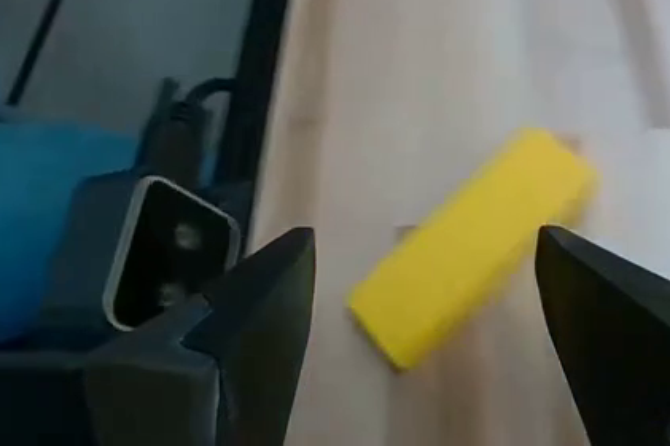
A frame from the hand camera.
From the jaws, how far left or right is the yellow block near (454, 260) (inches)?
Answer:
Right 0.4 in
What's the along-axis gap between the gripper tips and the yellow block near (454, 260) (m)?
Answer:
0.028 m
